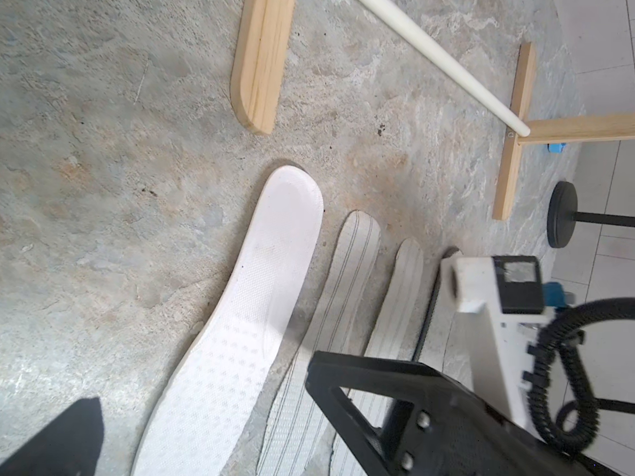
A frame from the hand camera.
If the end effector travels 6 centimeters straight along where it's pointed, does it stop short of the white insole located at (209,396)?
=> Yes
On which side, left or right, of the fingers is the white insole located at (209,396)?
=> Left
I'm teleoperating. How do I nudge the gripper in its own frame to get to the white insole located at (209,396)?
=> Left: 3.9 centimeters, down: 11.6 centimeters, forward: 9.0 centimeters
